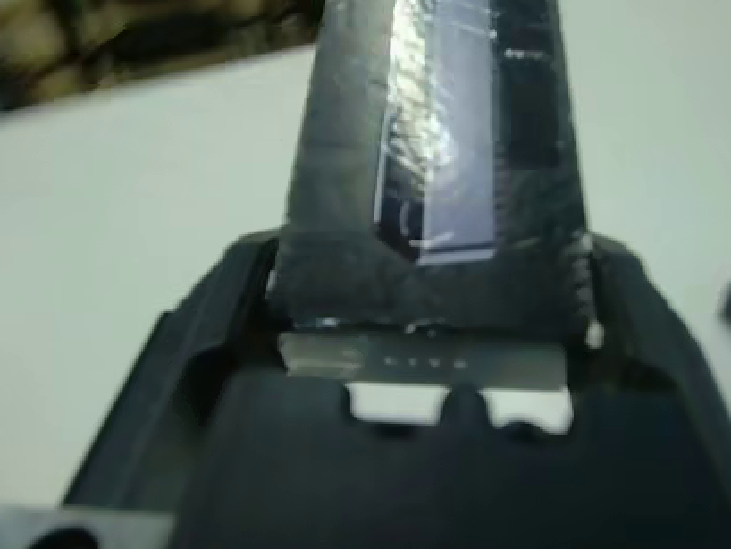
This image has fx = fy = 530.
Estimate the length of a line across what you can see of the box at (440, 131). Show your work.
Real size ≈ 5.4 cm
Opposite edges: (304, 125), (573, 138)
Size in the image = √((573 - 304)² + (138 - 125)²) = 269 px
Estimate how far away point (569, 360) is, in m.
0.088
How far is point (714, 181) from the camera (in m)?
0.322
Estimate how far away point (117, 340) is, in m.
0.259
